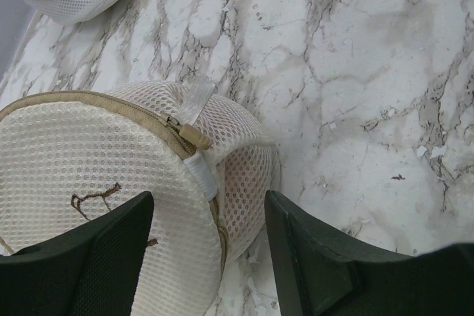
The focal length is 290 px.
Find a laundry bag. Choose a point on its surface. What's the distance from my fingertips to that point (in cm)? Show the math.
Where the fingertips would meet: at (208, 197), depth ≈ 14.9 cm
Laundry bag: at (79, 148), depth ≈ 14.8 cm
Forward = object depth − fingertip depth = 14.8 − 14.9 = -0.1 cm
Right of the fingertips ≈ -6.7 cm
Down from the fingertips ≈ -2.5 cm
Distance = √(forward² + right² + down²) = √((-0.1)² + (-6.7)² + (-2.5)²) = 7.2 cm
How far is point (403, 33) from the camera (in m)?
0.24
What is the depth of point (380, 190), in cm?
21.8
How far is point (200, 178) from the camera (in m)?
0.14
